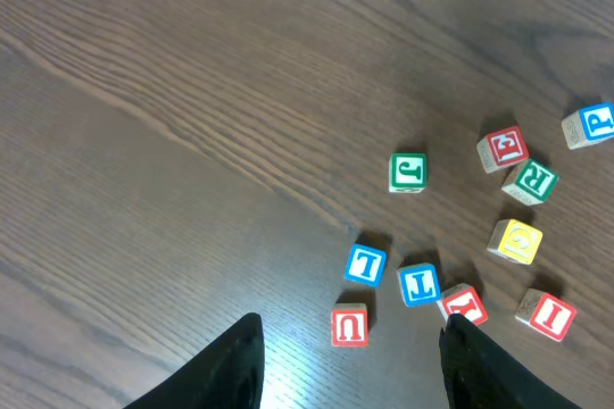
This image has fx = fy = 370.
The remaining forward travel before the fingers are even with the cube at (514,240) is 19.5 centimeters.
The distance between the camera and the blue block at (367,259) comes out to 31.3 centimeters.
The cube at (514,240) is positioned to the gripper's right.
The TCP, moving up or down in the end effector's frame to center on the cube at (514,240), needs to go 9.1 centimeters down.
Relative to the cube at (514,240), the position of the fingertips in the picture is lower.
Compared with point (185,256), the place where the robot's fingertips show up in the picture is lower.
